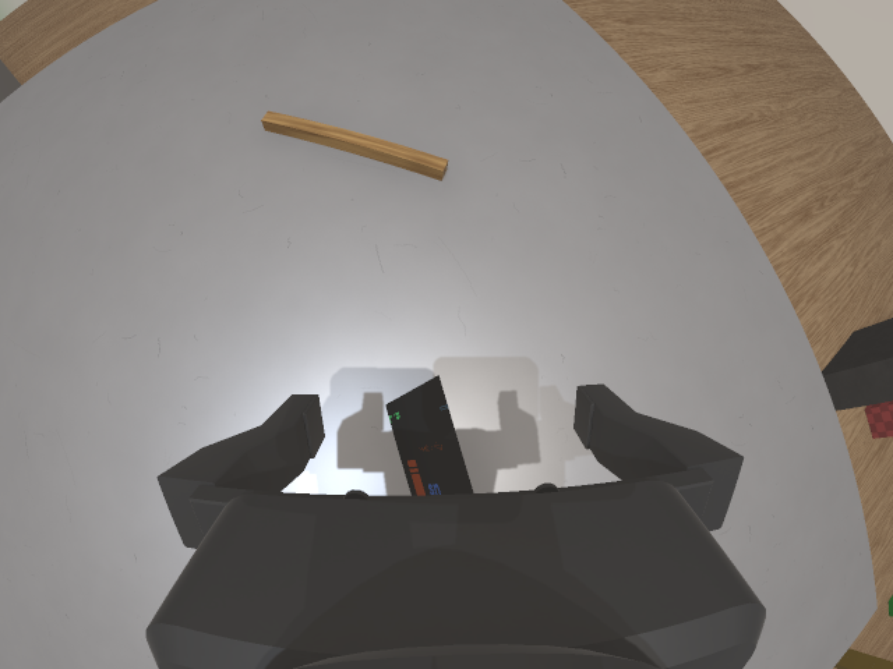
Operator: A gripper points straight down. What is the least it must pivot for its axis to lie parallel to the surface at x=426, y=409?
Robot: 21°.
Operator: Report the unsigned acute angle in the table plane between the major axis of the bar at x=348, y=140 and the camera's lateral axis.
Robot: 20°.
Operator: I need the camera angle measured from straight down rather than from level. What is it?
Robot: 15°.
